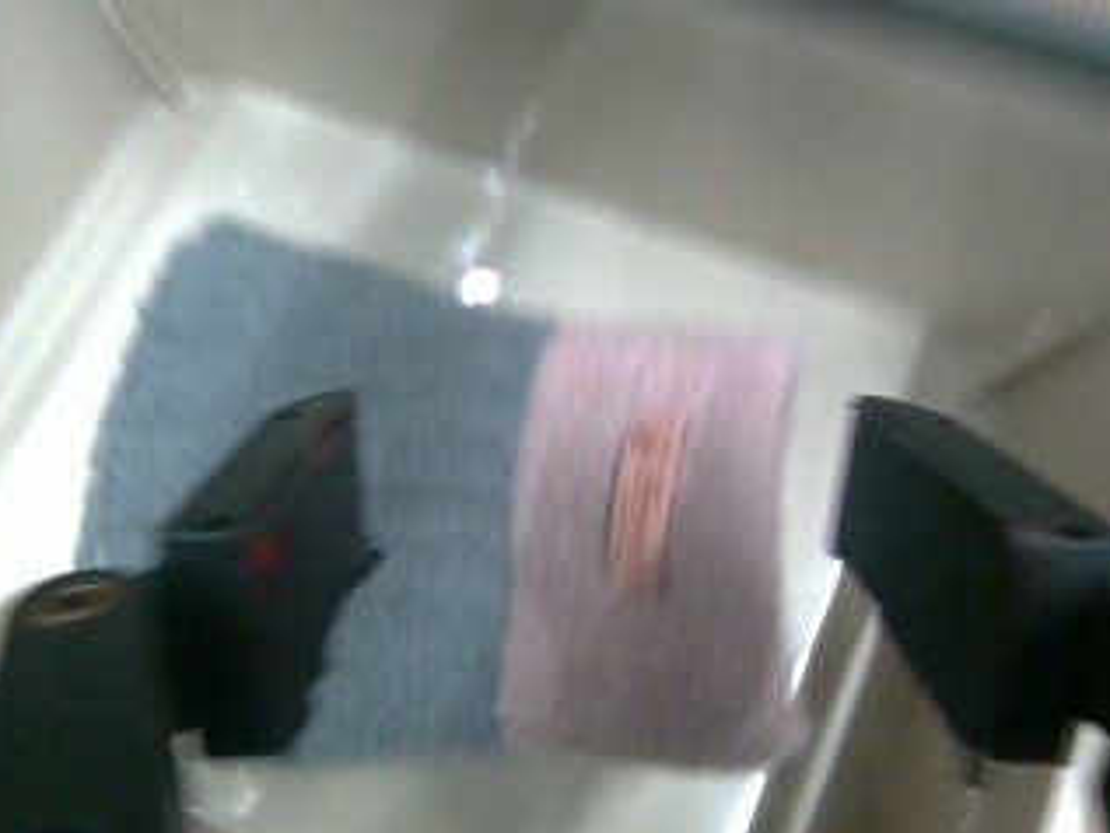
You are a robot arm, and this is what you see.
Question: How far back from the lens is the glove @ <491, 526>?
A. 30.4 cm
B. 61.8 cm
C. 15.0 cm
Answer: C.

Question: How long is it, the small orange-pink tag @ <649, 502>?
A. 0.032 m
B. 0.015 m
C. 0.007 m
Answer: A.

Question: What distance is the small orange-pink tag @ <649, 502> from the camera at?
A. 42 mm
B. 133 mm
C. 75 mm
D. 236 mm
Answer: B.

